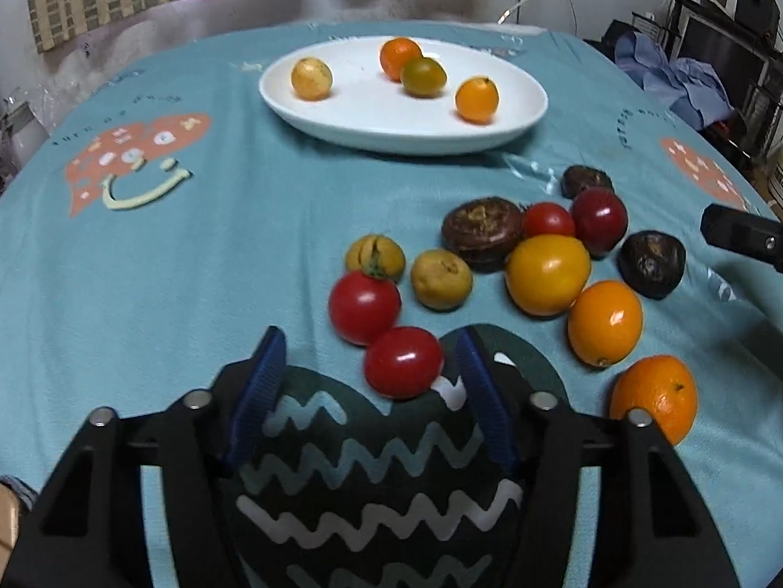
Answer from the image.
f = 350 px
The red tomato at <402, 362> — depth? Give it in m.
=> 0.116 m
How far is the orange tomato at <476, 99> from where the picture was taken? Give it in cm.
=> 24.8 cm
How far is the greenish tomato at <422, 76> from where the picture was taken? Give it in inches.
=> 11.1 in
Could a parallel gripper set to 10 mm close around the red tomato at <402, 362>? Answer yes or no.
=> no
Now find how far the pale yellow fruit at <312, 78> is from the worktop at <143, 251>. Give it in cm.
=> 18.9 cm
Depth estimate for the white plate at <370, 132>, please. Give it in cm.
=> 20.2 cm
